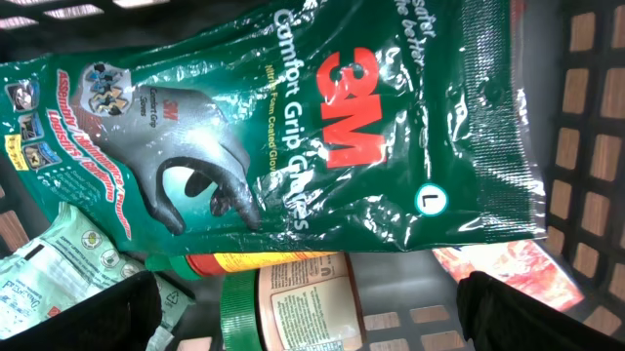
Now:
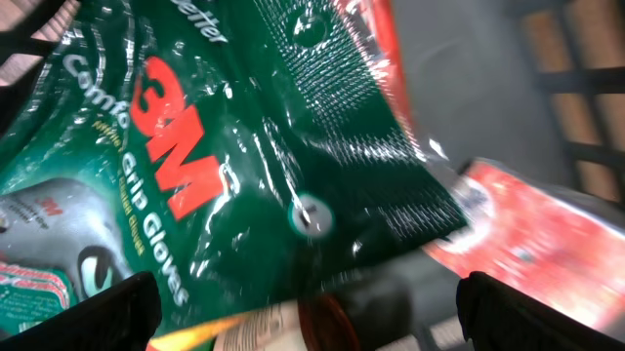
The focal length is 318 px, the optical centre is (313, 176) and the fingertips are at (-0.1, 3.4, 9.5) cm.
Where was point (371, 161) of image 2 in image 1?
[498, 180]
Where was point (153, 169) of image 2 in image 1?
[321, 124]
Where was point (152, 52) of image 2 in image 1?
[367, 45]
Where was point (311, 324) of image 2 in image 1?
[351, 278]
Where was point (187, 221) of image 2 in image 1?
[334, 172]
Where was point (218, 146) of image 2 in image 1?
[389, 131]
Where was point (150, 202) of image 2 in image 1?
[303, 146]
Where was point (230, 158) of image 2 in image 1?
[394, 143]
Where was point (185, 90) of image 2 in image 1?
[379, 82]
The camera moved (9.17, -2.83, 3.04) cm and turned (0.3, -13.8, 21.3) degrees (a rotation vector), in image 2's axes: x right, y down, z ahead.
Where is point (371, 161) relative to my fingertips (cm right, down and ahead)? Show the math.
Same point in image 1: (498, 180)
Lens distortion: small
Corrected for the turn = (498, 180) rotated by (-0.3, 13.8, -21.3) degrees = (604, 86)
Shift in x = 604 − 371 = 233 px
Pixels from centre = 604 − 313 = 291 px
Depth = (focal length × move right − pixels from centre × move ahead) ÷ shift = (318 × 9.17 − 291 × 3.04) ÷ 233 = (2916.06 − 884.64) ÷ 233 = 2031.42 ÷ 233 = 8.7 cm
Right of the camera = (x − centre x) × depth ÷ focal length = (371 − 313) × 8.7 ÷ 318 = 1.6 cm
Down from the camera = (y − centre y) × depth ÷ focal length = (161 − 176) × 8.7 ÷ 318 = -0.4 cm
From the fingertips = (right, down, depth) − fingertips = (1.6, -0.4, 8.7) − (-0.1, 3.4, 9.5) = (1.7, -3.8, -0.8) cm
Between the fingers? no
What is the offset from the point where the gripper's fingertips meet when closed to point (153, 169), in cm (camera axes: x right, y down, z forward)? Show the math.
Same point in image 1: (321, 124)
Lens distortion: small
Corrected for the turn = (321, 124) rotated by (-0.3, 13.8, -21.3) degrees = (378, 111)
Shift in x = 378 − 153 = 225 px
Pixels from centre = 378 − 313 = 65 px
Depth = (focal length × move right − pixels from centre × move ahead) ÷ shift = (318 × 9.17 − 65 × 3.04) ÷ 225 = (2916.06 − 197.6) ÷ 225 = 2718.46 ÷ 225 = 12.1 cm
Right of the camera = (x − centre x) × depth ÷ focal length = (153 − 313) × 12.1 ÷ 318 = -6.1 cm
Down from the camera = (y − centre y) × depth ÷ focal length = (169 − 176) × 12.1 ÷ 318 = -0.3 cm
From the fingertips = (right, down, depth) − fingertips = (-6.1, -0.3, 12.1) − (-0.1, 3.4, 9.5) = (-6.0, -3.7, 2.6) cm
Between the fingers? no
